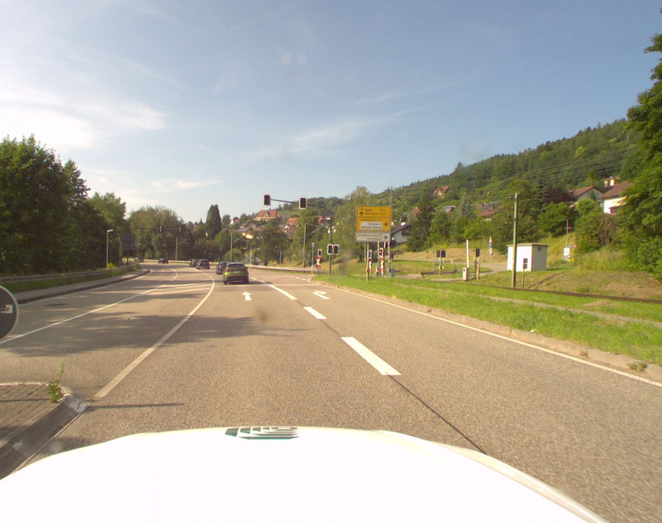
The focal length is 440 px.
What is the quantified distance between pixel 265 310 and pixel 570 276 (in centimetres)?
3206

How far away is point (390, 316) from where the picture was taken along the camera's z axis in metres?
12.4

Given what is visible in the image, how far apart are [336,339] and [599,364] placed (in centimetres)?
400

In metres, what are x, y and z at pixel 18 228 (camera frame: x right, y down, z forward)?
(-21.48, -2.26, 27.10)

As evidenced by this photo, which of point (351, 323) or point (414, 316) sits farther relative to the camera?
point (414, 316)

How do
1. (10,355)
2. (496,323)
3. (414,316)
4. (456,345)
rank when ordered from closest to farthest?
(10,355)
(456,345)
(496,323)
(414,316)

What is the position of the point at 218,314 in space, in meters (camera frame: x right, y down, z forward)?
(-3.35, 1.53, 12.51)

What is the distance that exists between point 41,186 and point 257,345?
103 ft

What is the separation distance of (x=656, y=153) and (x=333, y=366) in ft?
112

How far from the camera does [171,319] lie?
11288mm

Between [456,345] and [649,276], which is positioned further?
[649,276]

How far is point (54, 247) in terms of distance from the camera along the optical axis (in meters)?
29.5

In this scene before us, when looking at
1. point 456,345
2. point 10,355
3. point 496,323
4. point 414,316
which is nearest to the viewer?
point 10,355

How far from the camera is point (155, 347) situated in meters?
7.38

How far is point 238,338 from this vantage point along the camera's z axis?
861cm

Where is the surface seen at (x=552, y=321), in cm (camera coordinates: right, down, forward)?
(445, 122, 1016)

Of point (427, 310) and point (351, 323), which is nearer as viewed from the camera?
point (351, 323)

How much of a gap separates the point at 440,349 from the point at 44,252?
104ft

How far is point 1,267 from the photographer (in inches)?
894

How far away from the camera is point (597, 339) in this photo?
26.1 feet

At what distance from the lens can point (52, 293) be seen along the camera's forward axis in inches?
760

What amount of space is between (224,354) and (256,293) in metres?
13.7

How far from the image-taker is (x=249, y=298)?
1751 centimetres
